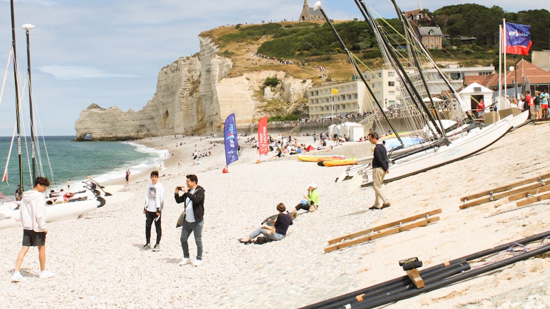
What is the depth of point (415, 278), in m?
4.609
